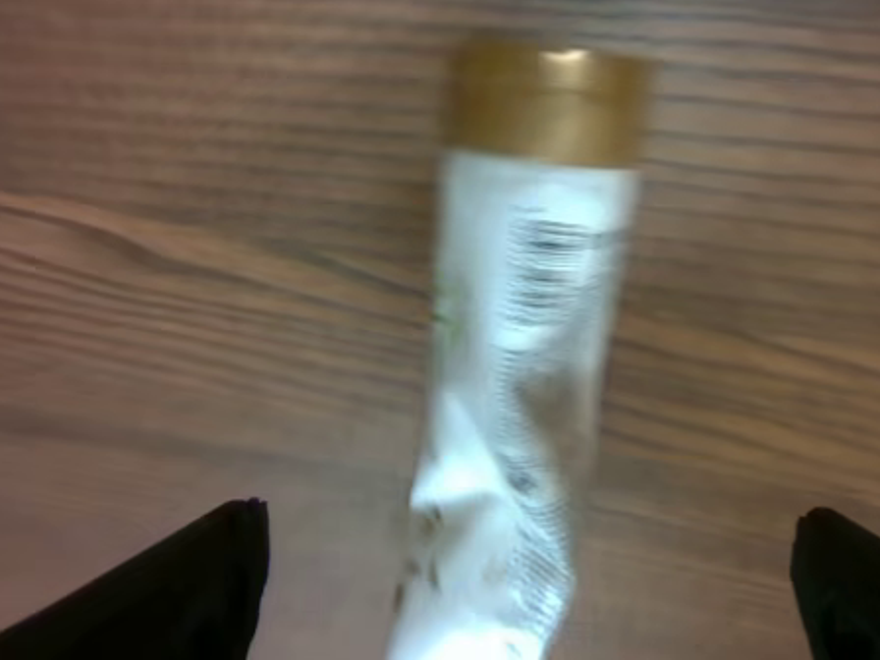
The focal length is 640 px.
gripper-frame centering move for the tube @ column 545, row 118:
0.3 centimeters to the right, then 4.4 centimeters up
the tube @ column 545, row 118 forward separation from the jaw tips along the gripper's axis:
11.3 centimeters
